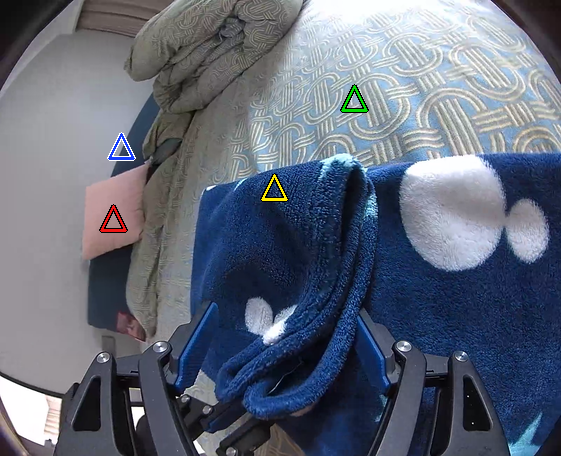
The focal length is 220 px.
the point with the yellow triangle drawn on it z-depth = 13cm
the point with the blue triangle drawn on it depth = 93cm
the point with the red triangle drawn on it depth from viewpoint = 71cm
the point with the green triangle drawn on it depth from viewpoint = 18cm
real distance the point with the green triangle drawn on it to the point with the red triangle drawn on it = 96cm
